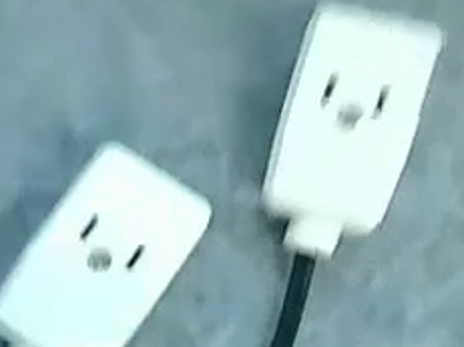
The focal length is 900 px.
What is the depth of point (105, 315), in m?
0.21
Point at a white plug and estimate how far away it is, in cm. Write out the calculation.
Pixel: (123, 229)
Endpoints: (32, 238), (145, 317)
Size in pixels = sqrt((145 - 32)^2 + (317 - 238)^2) = 138 px
True size ≈ 3.2 cm
Distance = focal length * true size / size in pixels = 900 * 3.2 / 138 = 20.9 cm
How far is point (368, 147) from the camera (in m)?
0.23
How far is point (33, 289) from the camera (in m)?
0.21
